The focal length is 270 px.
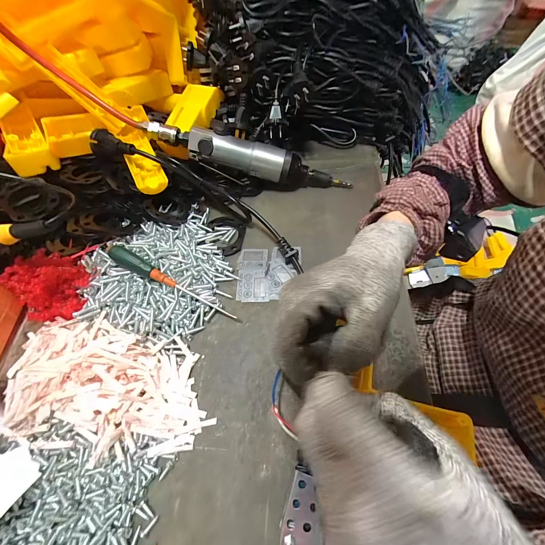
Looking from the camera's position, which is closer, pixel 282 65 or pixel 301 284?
pixel 301 284

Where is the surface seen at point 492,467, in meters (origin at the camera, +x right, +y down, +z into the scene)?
(0.247, 0.219, 0.301)

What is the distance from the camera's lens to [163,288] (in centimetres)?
27.2

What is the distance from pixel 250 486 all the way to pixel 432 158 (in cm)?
36.6

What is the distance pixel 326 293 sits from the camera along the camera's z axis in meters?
0.18

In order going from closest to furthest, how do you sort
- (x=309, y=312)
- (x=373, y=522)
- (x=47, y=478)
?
(x=373, y=522) < (x=309, y=312) < (x=47, y=478)

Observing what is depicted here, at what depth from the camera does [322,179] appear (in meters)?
0.36

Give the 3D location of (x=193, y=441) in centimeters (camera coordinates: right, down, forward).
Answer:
(-6.3, 13.6, 21.5)

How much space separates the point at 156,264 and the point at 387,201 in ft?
0.80

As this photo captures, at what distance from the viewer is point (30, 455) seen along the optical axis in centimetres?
19.8

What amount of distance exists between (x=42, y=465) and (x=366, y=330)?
249mm

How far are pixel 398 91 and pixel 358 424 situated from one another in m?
0.46

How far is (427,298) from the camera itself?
1.510 feet

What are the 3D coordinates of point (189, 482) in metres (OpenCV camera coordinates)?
(-0.062, 0.157, 0.200)

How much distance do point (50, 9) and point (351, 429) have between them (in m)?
0.52

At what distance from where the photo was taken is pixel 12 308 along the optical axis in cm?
23.7

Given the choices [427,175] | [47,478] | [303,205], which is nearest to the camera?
[47,478]

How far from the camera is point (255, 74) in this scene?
1.086 ft

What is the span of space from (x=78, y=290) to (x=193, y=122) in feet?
0.86

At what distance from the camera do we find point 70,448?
0.662ft

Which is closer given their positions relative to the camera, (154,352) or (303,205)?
(154,352)

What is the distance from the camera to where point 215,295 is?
0.935ft

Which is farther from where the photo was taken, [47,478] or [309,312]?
[47,478]
